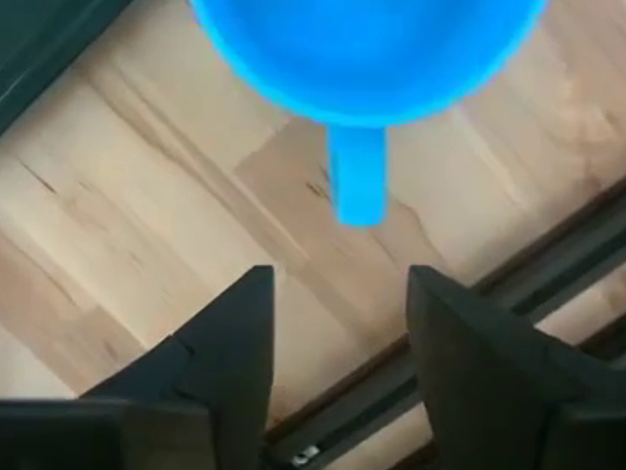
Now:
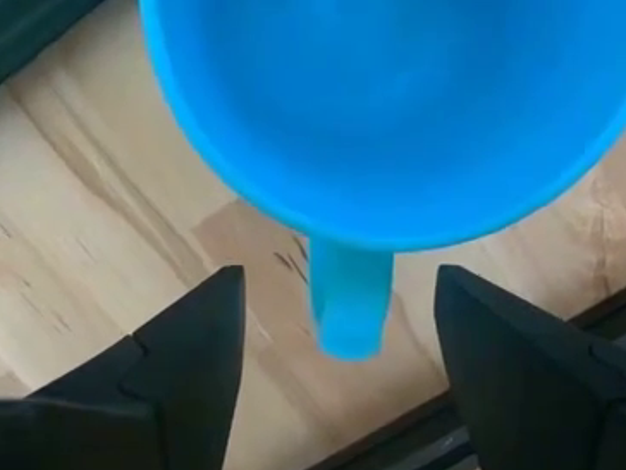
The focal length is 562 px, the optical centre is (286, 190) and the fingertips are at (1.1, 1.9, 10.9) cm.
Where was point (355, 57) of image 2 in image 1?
[353, 8]
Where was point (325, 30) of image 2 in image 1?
out of view
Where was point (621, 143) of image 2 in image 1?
[588, 56]
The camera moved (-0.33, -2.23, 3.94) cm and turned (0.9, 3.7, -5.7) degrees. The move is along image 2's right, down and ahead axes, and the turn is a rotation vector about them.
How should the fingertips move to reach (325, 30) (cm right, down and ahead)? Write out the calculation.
In image 1: out of view, so can't triangulate
Depth by eye ≈ 17.1 cm
Right of the camera = (x - centre x) · depth / focal length = (325 - 286) · 17.1 / 562 = 1.2 cm
Down from the camera = (y - centre y) · depth / focal length = (30 - 190) · 17.1 / 562 = -4.9 cm
From the fingertips = (right, down, depth) - fingertips = (1.2, -4.9, 17.1) - (1.1, 1.9, 10.9) = (0.1, -6.8, 6.2) cm
Would closing now pinch that exact spot? no
